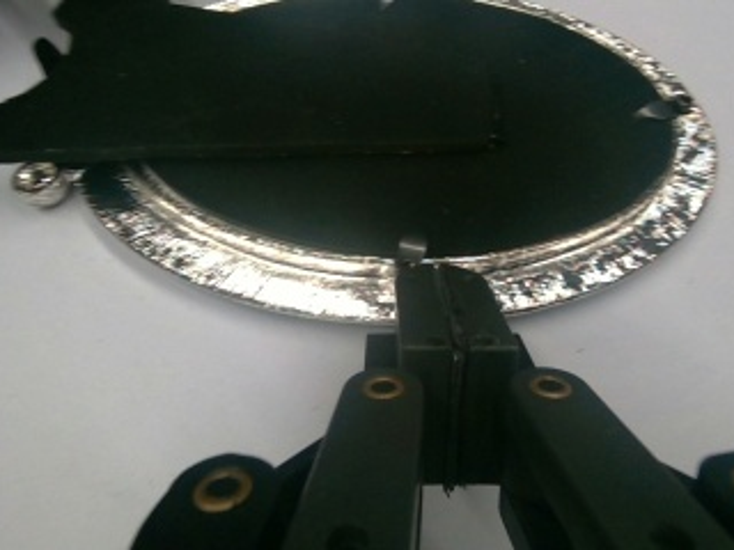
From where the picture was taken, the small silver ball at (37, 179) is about 120 millimetres away.
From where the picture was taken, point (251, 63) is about 150 millimetres away.
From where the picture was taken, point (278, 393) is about 107 millimetres away.
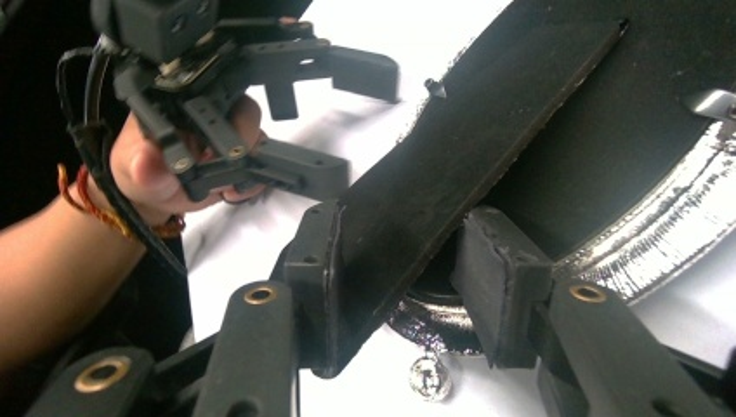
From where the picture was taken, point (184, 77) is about 180 millimetres away.
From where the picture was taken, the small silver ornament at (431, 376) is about 117 millimetres away.
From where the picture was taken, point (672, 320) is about 85 millimetres away.
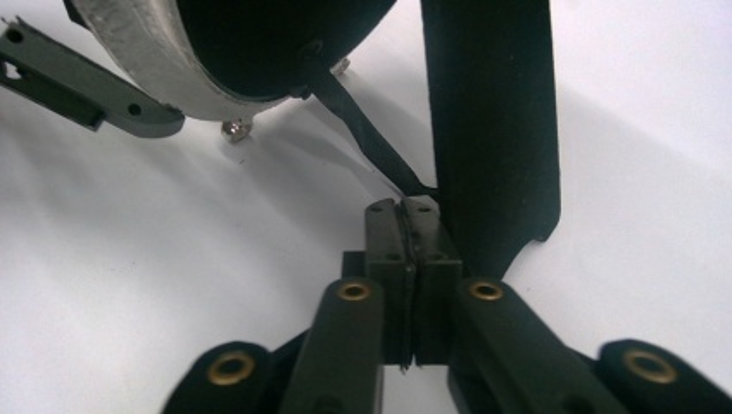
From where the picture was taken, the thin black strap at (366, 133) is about 148 millimetres away.
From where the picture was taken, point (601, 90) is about 190 millimetres away.
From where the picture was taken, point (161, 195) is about 135 millimetres away.
